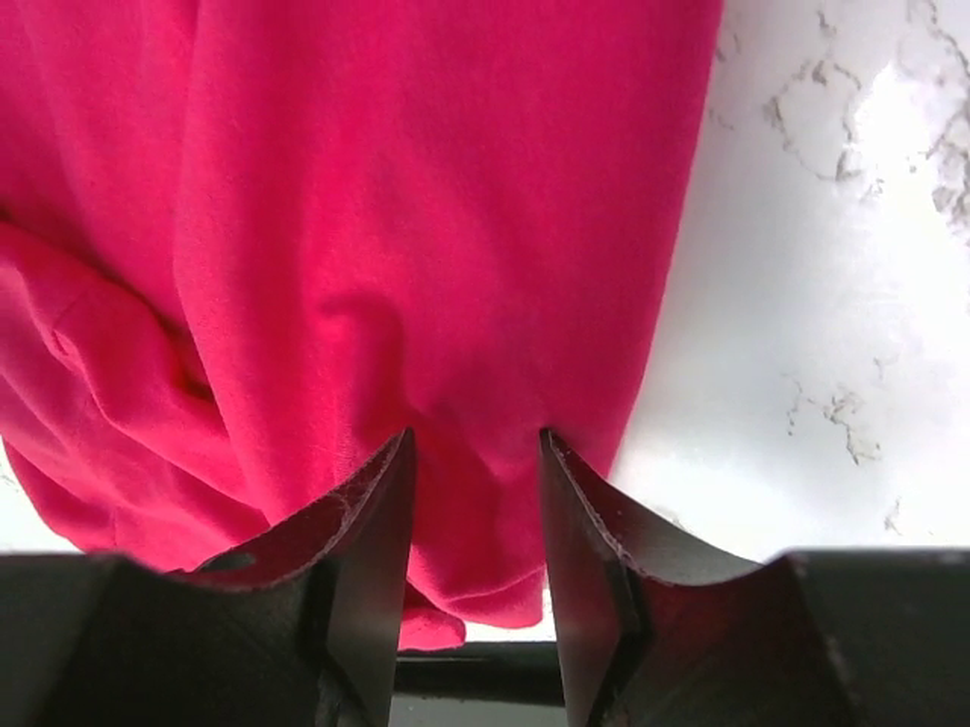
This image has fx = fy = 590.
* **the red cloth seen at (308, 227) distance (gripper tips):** 7 cm
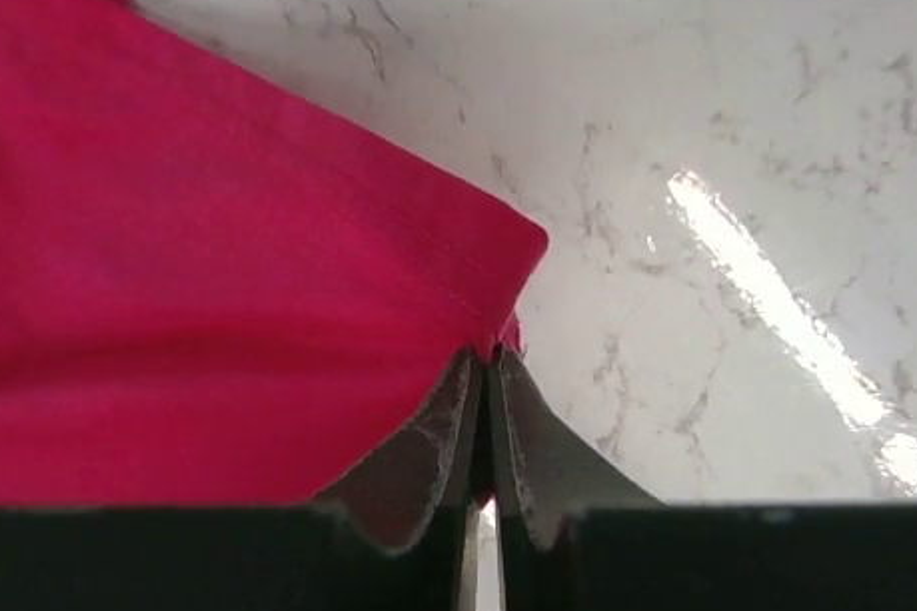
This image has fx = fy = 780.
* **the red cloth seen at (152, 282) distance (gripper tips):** 16 cm
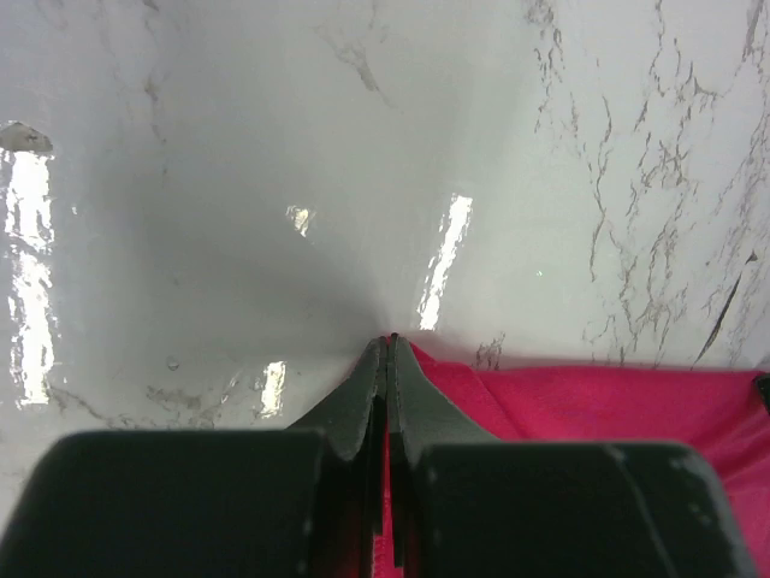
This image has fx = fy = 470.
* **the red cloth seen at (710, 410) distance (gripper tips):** 23 cm
